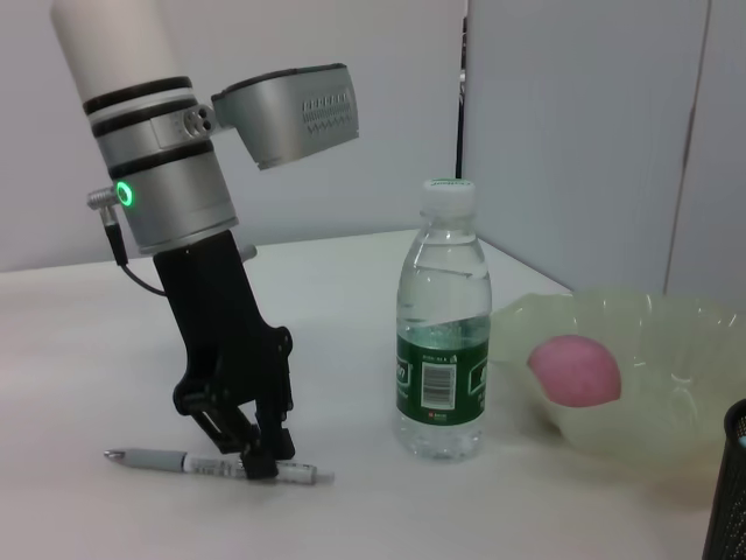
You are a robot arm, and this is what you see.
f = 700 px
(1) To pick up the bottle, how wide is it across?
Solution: 5.8 cm
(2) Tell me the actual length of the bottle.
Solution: 18.2 cm
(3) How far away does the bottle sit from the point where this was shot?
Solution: 43.2 cm
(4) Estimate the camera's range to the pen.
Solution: 44.8 cm
